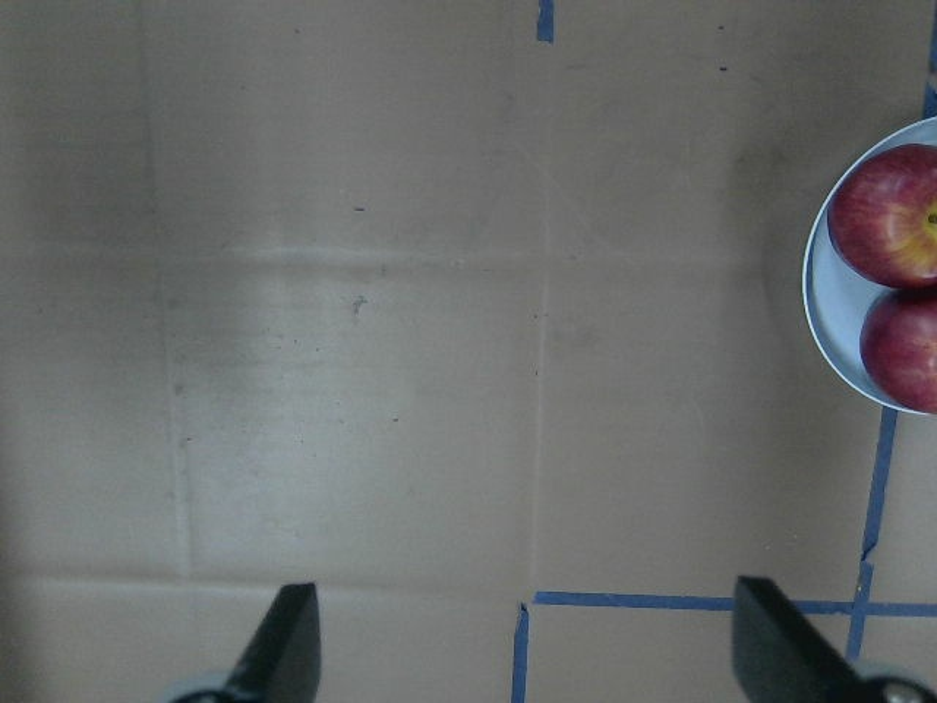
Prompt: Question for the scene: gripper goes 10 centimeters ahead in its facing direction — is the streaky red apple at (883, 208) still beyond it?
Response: yes

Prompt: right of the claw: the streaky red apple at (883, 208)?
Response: yes

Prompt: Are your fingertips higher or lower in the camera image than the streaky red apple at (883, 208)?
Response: lower

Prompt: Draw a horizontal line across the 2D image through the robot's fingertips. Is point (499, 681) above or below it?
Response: below

